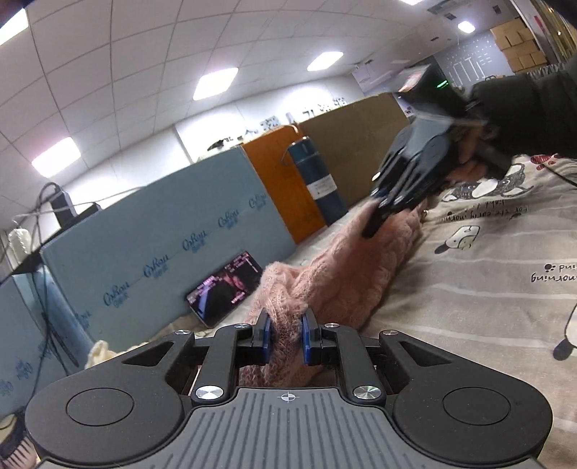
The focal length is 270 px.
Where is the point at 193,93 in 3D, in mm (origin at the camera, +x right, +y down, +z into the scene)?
(-1312, -2104, 3054)

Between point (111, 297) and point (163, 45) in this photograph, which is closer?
point (111, 297)

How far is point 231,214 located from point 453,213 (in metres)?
0.400

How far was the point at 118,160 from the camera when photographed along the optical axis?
317.2 cm

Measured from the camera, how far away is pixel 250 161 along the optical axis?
60.6 cm

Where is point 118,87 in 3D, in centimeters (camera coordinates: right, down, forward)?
(-171.1, -161.1, 192.9)

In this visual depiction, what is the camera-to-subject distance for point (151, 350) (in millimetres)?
79

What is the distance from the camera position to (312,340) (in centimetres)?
10.3

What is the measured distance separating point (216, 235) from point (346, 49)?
4944 mm

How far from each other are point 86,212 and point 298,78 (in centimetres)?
509.6

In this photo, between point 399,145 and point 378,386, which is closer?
point 378,386

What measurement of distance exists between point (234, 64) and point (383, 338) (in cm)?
376.6

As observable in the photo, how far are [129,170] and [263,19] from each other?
267.3 centimetres

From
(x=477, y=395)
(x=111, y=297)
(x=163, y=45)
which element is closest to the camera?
(x=477, y=395)

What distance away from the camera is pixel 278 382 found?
0.130 meters

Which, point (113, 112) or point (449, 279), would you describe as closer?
point (449, 279)

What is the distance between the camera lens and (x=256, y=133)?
13.727 ft

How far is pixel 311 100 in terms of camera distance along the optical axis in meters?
4.695

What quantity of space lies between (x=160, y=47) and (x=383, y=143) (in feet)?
7.755

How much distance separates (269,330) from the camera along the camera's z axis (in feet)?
0.384

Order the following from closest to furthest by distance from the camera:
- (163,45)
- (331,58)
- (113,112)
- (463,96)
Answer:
(463,96) → (163,45) → (113,112) → (331,58)

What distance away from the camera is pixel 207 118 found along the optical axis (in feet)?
12.486

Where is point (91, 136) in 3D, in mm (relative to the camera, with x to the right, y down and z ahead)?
(-2364, -1337, 2372)
